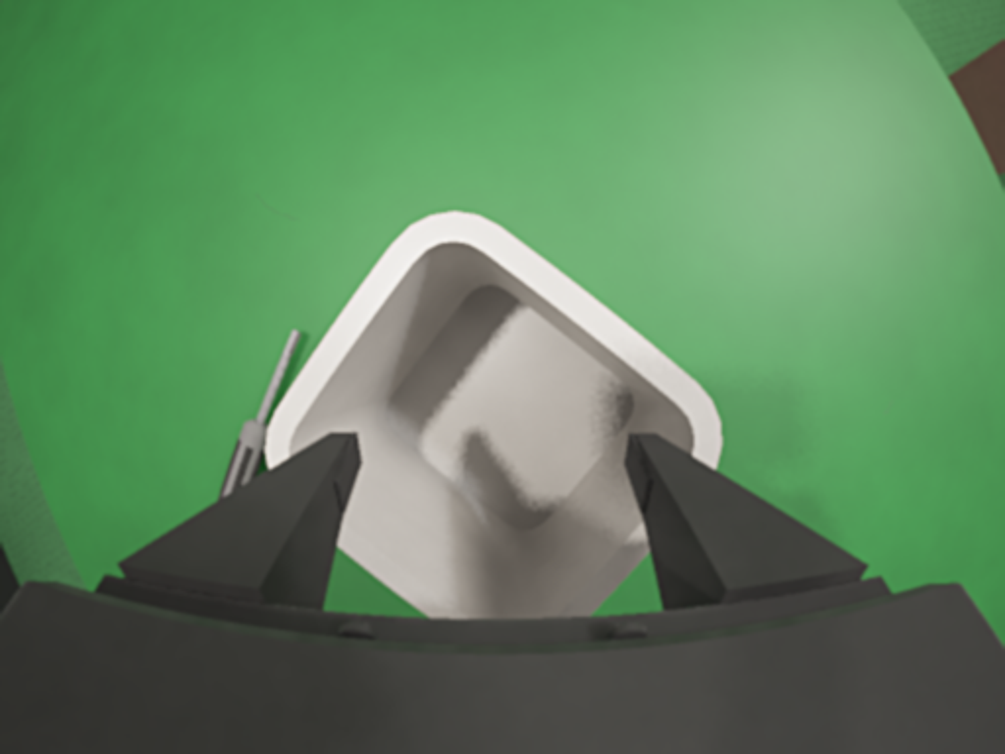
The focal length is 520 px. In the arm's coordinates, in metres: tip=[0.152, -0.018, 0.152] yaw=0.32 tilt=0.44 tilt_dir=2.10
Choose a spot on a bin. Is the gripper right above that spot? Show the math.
Bin: at (489, 427)
Spot straight below the gripper: (513, 407)
Gap right in the picture ≈ -0.010 m
Gap up in the picture ≈ -0.008 m
Picture right, in the arm's axes = (cos(yaw), sin(yaw)) = (cos(0.32), sin(0.32)) = (0.949, 0.315)
Picture up, in the arm's axes = (-sin(yaw), cos(yaw)) = (-0.315, 0.949)
Move = gap right × picture right + gap up × picture up = -0.010 × (0.949, 0.315) + (-0.008) × (-0.315, 0.949) = (-0.007, -0.011) m
Goal = tip + move = (0.152, -0.018) + (-0.007, -0.011) = (0.145, -0.029) m
Distance to move = √((-0.007)² + (-0.011)²) = 0.013 m
Lined up (within 0.02 m)? 0.013 < 0.02, so yes
